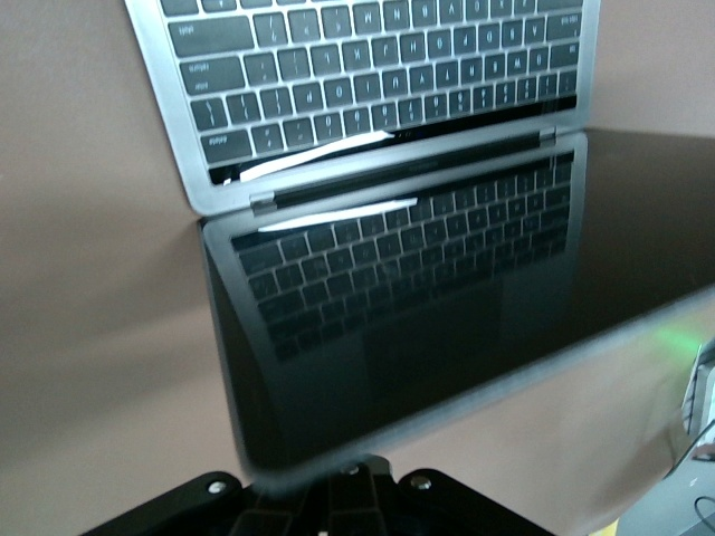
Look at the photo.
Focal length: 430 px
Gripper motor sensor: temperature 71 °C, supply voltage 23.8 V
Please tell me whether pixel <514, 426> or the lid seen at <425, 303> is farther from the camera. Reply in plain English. Pixel <514, 426> is farther.
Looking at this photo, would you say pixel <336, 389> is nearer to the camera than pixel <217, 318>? Yes.
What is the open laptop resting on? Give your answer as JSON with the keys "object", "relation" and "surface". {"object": "laptop", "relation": "on", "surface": "table"}
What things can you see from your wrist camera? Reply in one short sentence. I can see an open laptop on a pale surface, my black gripper, and part of a grey object with a dark cable at the right edge.
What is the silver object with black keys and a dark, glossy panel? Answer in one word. Laptop
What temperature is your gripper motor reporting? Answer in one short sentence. My gripper motor is reporting 71 °C.
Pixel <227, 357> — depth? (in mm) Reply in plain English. I'd estimate 136 millimetres.
